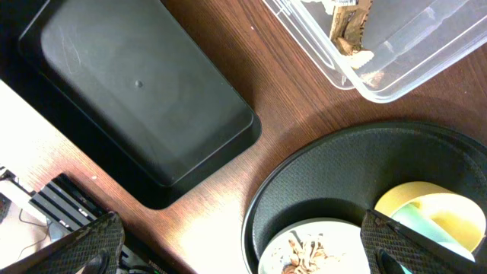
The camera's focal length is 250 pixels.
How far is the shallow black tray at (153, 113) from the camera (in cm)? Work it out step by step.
Actual size: about 18.4 cm
Opposite edges: (69, 138), (174, 19)
Size in the image = sqrt((174 - 69)^2 + (138 - 19)^2) = 159 px
Depth = focal length * actual size / size in the image = 250 * 18.4 / 159 = 28.9 cm
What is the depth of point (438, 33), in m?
0.260
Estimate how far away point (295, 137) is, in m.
0.313
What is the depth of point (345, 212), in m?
0.348
